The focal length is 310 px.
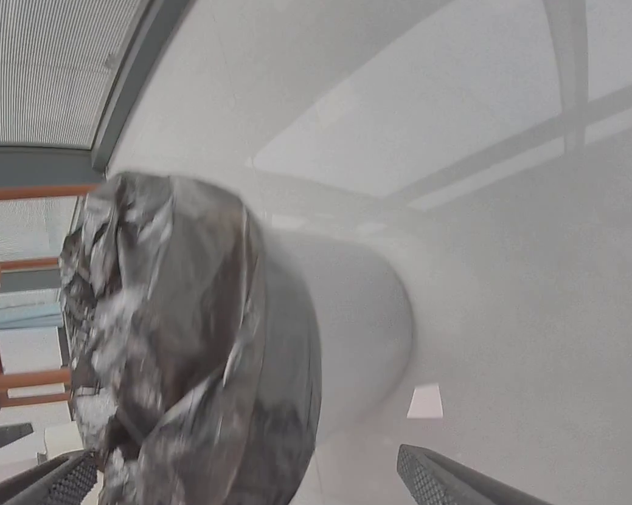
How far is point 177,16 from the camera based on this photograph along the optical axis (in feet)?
1.79

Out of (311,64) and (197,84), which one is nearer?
(311,64)

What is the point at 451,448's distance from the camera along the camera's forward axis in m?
0.24

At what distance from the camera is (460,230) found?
252 mm

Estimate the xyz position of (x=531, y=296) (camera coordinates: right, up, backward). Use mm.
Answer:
(159, -26, -213)

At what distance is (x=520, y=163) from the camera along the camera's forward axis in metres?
0.22

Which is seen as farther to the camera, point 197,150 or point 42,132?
point 42,132

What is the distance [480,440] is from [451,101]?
27.5cm

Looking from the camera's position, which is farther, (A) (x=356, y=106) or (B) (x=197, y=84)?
(B) (x=197, y=84)

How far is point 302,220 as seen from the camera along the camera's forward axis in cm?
36.3

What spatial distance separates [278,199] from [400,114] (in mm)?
175

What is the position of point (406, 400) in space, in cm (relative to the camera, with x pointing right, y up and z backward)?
(8.9, -13.4, -27.5)

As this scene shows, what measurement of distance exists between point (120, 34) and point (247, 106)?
19.29 inches

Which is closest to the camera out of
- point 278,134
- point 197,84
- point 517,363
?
point 517,363

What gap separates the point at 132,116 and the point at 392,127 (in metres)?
0.74

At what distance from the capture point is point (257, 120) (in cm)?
41.2

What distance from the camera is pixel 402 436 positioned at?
0.897 ft

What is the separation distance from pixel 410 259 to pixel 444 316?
57 millimetres

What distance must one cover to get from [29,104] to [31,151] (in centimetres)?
20.7

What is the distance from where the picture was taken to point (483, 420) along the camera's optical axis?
0.743ft

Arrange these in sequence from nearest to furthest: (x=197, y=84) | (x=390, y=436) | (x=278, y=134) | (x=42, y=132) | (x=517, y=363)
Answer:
(x=517, y=363)
(x=390, y=436)
(x=278, y=134)
(x=197, y=84)
(x=42, y=132)

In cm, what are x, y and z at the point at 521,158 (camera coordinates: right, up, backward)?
(15.3, 7.2, -21.8)

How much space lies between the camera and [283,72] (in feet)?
1.24
